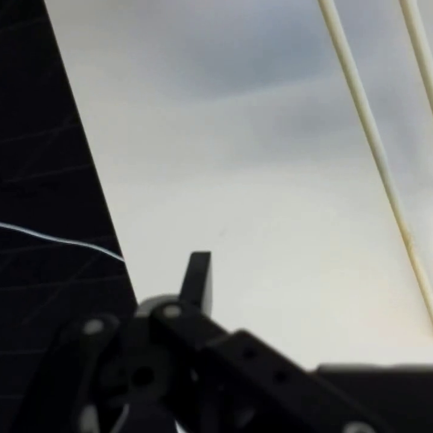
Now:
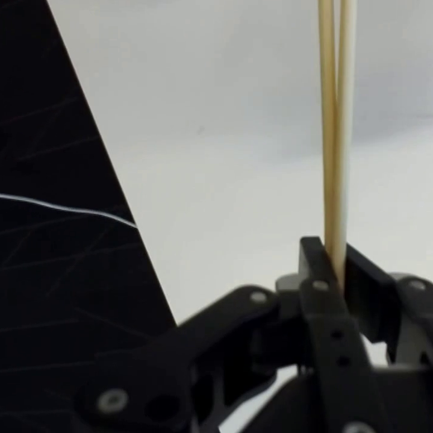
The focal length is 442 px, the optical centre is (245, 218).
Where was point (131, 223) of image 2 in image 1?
[118, 255]
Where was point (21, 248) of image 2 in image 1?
[1, 272]
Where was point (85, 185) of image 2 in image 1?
[75, 213]
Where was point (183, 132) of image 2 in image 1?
[200, 230]
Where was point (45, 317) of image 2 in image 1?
[20, 344]
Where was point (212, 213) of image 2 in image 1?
[224, 315]
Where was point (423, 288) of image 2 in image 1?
on the gripper
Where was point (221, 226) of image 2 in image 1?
hidden
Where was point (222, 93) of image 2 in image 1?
[245, 195]
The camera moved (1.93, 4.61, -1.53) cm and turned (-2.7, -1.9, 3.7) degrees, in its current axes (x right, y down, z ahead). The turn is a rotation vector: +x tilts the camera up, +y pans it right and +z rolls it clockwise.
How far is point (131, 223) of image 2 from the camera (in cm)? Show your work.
Same point in image 1: (118, 255)
Lens distortion: small
Without the rotation = (118, 255) rotated by (2.7, 1.9, -3.7) degrees = (136, 241)
Parallax in y = 241 - 223 = 18 px
Pixels from centre = 241 - 218 = 23 px
Depth = (focal length * move down - pixels from centre * move ahead) / parallax = (442 * 4.61 - 23 * (-1.53)) / 18 = (2037.62 - (-35.19)) / 18 = 2072.81 / 18 = 115.2 cm
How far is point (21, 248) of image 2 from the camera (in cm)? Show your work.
Same point in image 1: (1, 272)
Lens distortion: small
Without the rotation = (1, 272) rotated by (2.7, 1.9, -3.7) degrees = (24, 265)
Parallax in y = 265 - 248 = 17 px
Pixels from centre = 265 - 218 = 47 px
Depth = (focal length * move down - pixels from centre * move ahead) / parallax = (442 * 4.61 - 47 * (-1.53)) / 17 = (2037.62 - (-71.91)) / 17 = 2109.53 / 17 = 124.1 cm
